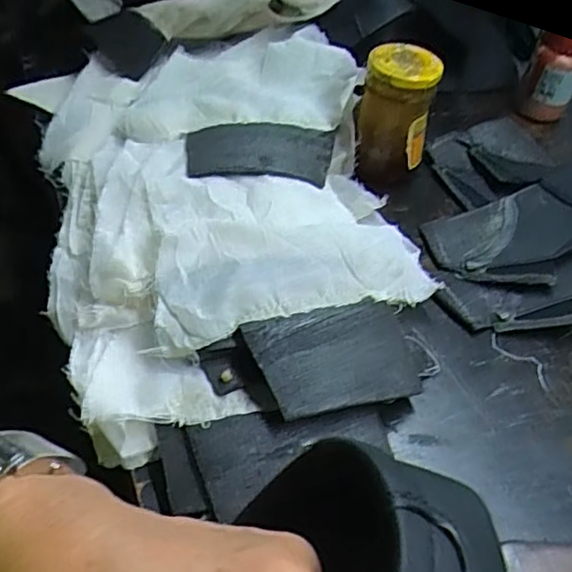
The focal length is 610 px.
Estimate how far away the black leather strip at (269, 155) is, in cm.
46.8
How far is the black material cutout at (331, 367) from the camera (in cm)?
35.3
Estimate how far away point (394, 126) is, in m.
0.481
